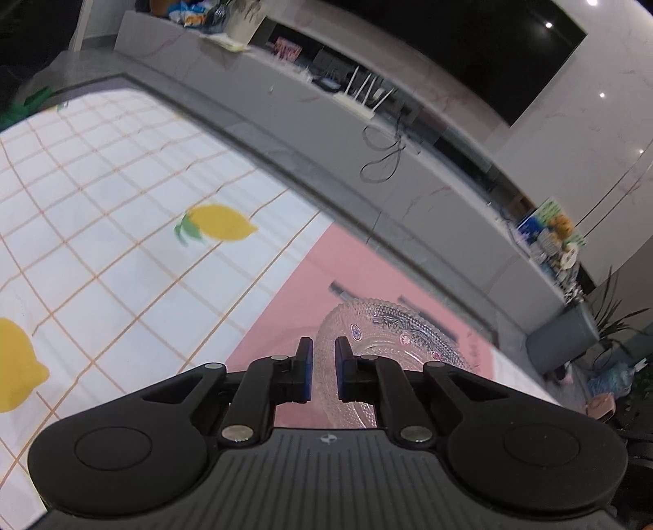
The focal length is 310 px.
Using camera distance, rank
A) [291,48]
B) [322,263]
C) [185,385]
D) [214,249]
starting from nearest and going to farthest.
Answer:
[185,385] < [214,249] < [322,263] < [291,48]

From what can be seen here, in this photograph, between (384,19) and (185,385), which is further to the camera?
(384,19)

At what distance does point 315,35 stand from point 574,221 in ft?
5.426

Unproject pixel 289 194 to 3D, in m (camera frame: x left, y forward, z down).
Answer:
(0.044, 0.364, -0.096)

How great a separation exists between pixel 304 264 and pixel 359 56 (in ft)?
4.469

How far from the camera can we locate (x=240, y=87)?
120.0 centimetres

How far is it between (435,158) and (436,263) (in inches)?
20.31

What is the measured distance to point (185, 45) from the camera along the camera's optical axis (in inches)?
44.20

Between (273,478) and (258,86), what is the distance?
1.466 m

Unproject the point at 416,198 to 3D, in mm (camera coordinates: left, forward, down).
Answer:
(-395, 1252, -321)

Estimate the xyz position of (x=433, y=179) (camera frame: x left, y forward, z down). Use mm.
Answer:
(-456, 1177, -390)

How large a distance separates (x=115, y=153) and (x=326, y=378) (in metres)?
0.322

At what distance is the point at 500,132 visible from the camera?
1145mm

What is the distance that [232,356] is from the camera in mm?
210

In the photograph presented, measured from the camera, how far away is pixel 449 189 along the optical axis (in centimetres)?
117.3

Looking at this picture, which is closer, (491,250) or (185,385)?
(185,385)

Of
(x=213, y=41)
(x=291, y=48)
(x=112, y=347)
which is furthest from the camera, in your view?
(x=291, y=48)

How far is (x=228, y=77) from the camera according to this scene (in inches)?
46.56

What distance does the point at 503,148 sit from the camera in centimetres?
118.5

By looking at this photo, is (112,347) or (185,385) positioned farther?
(112,347)

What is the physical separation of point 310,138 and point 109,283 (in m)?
1.226

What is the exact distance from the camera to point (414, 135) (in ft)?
4.315

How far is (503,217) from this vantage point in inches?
54.08
